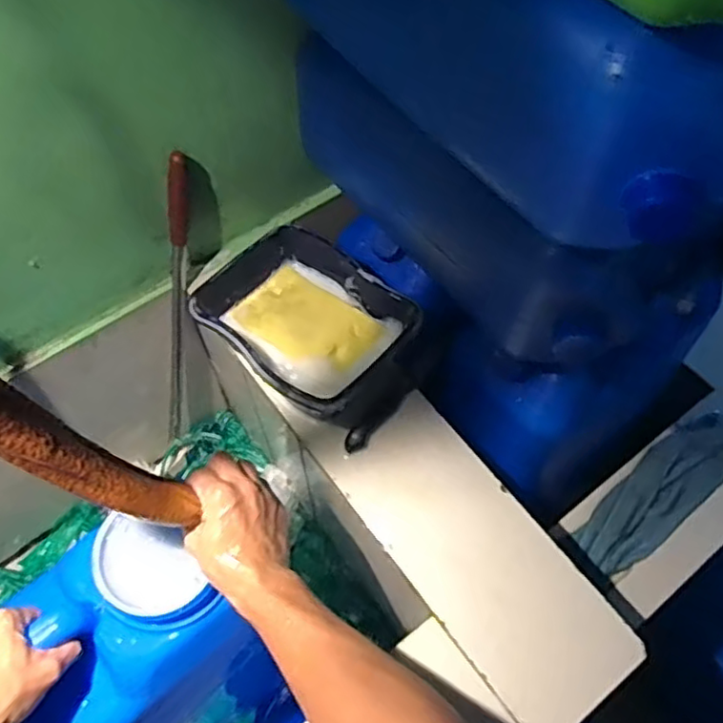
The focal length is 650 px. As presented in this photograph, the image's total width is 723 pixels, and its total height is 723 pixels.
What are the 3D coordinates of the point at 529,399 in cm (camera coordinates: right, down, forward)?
(17.5, 3.9, 67.5)

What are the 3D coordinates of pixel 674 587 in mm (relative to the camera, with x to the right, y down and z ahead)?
(354, 255, 732)

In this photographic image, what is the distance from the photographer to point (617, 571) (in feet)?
2.47

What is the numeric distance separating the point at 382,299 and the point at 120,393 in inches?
17.78

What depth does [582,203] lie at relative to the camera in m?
0.42

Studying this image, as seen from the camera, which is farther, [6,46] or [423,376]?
[423,376]

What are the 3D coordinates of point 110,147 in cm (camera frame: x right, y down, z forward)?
(-24.1, -20.5, 62.1)

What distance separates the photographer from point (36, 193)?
612 mm

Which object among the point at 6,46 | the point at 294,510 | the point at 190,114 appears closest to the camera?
the point at 6,46

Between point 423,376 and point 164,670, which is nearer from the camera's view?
point 164,670

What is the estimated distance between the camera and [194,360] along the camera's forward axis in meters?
0.93

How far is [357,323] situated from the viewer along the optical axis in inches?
27.23

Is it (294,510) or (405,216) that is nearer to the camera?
(405,216)

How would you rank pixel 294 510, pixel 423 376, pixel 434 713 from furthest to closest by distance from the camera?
pixel 294 510 > pixel 423 376 > pixel 434 713

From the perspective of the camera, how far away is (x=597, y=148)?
0.39 meters

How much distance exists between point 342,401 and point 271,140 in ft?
1.04

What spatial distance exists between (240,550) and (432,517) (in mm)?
203

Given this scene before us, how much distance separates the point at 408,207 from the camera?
2.218 ft

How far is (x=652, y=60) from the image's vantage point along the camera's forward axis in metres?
0.34

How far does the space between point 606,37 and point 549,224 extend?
0.428 ft

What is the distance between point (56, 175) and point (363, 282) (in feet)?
1.04

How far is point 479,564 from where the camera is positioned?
2.029 feet

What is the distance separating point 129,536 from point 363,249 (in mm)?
403
